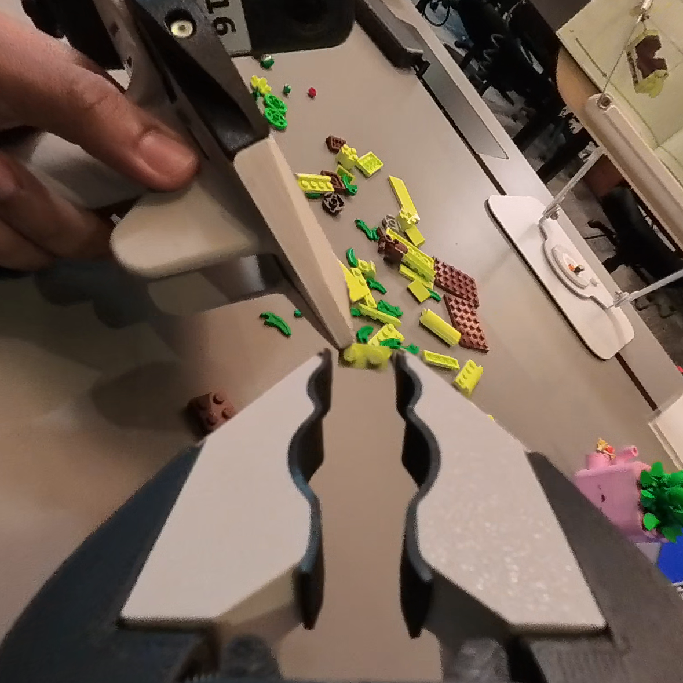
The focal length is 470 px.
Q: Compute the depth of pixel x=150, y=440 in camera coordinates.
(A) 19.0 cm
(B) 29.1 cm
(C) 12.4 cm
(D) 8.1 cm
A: A
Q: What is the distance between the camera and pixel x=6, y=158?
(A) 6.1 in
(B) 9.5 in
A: A
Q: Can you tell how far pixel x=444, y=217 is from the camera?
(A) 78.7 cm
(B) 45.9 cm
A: B
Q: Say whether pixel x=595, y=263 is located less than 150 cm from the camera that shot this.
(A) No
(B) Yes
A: B
